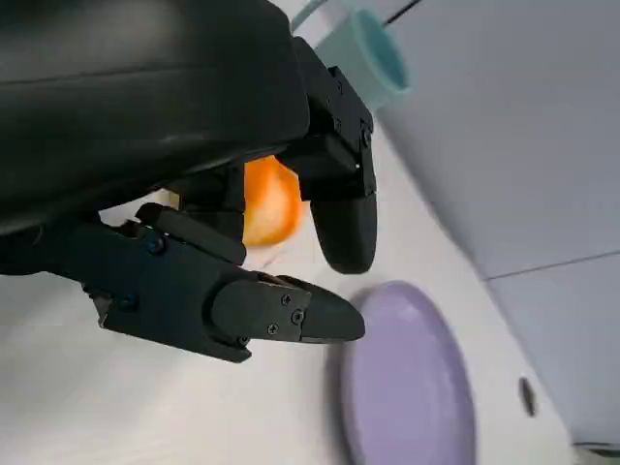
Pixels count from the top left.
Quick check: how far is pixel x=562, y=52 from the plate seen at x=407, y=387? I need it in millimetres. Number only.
382
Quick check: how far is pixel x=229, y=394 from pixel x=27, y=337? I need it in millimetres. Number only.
104
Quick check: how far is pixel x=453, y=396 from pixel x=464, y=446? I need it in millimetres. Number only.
46
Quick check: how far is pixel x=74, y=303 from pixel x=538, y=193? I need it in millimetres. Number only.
499
